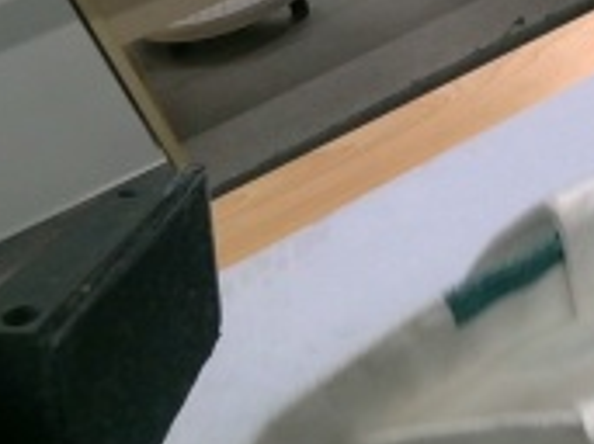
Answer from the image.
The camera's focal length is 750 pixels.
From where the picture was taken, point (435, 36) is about 1.68 metres away.
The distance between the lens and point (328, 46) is 1.80 metres.
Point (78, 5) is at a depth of 1.36 metres.
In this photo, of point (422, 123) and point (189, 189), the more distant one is point (422, 123).
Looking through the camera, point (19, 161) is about 1.46 metres away.
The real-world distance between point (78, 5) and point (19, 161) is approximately 0.31 metres.
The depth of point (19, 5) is 1.32 metres.
